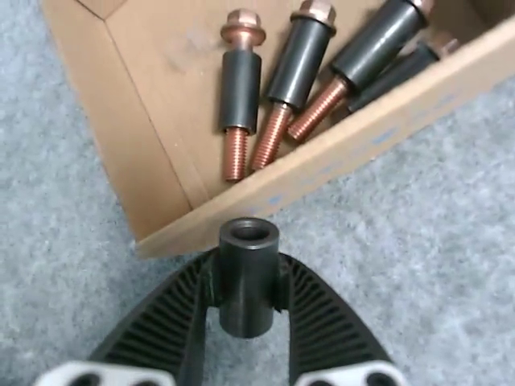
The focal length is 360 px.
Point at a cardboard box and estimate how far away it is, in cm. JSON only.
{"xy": [142, 59], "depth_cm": 19.4}
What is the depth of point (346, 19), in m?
0.160
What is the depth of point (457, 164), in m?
0.139
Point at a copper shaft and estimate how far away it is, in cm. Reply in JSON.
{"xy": [319, 108], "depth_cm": 15.0}
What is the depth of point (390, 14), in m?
0.138
